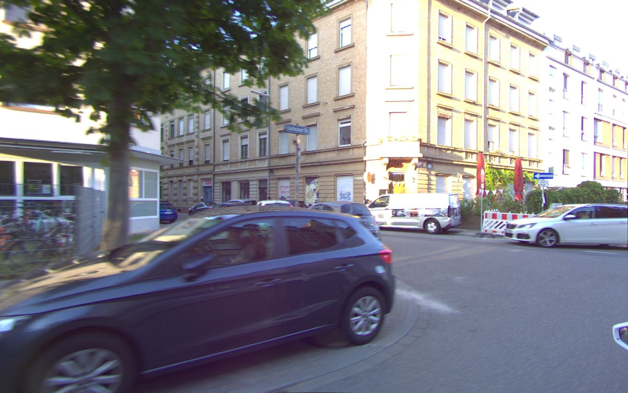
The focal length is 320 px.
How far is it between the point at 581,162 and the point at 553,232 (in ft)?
102

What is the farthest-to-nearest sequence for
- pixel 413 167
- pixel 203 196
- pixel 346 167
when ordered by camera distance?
1. pixel 203 196
2. pixel 346 167
3. pixel 413 167

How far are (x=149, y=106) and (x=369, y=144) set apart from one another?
18334 mm

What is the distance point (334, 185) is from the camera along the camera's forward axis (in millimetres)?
23543

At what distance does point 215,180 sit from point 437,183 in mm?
21439

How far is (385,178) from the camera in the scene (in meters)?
21.1

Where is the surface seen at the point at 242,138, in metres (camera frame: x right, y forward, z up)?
(-6.94, 30.23, 5.46)

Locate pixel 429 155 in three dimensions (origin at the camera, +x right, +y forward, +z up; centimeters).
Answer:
(750, 2134, 279)

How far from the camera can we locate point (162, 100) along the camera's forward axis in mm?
4359

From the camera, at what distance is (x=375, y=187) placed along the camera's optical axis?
21223 mm

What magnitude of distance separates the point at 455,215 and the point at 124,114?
1467 centimetres

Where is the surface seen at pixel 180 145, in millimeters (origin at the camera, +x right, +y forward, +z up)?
(-15648, 37038, 5874)

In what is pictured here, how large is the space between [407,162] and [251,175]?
1434 cm

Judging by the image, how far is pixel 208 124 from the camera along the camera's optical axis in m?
33.8

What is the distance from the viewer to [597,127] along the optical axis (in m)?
35.7

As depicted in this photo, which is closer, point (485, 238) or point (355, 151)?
point (485, 238)

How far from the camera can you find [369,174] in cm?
2113

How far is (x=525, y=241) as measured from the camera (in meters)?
11.5

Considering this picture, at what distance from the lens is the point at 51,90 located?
13.8 ft

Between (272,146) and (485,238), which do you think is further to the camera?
(272,146)

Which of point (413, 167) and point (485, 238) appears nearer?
point (485, 238)

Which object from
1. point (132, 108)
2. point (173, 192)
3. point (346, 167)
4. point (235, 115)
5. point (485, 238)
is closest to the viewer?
point (132, 108)

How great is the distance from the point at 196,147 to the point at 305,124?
2931 cm
